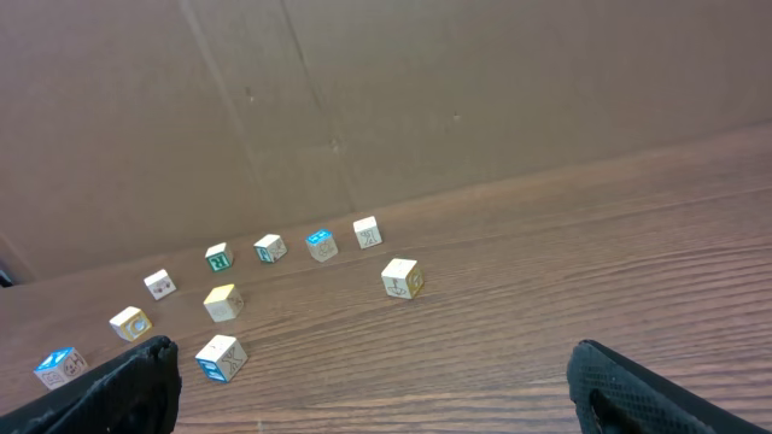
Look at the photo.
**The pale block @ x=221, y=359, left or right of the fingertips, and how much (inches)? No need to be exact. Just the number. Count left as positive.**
6

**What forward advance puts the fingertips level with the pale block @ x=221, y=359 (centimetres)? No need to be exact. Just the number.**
21

